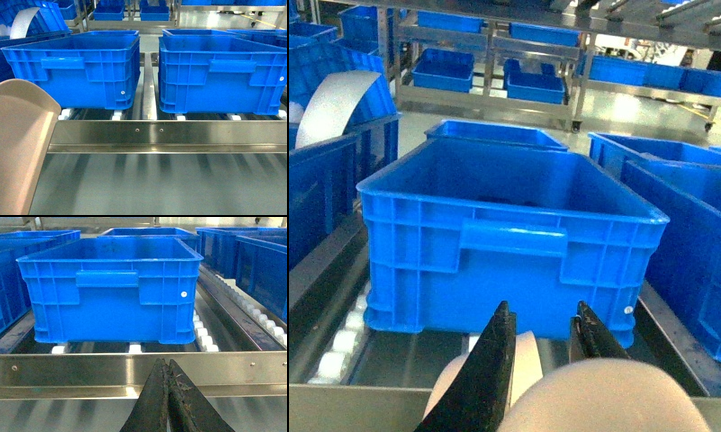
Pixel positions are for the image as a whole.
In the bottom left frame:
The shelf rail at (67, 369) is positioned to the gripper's left.
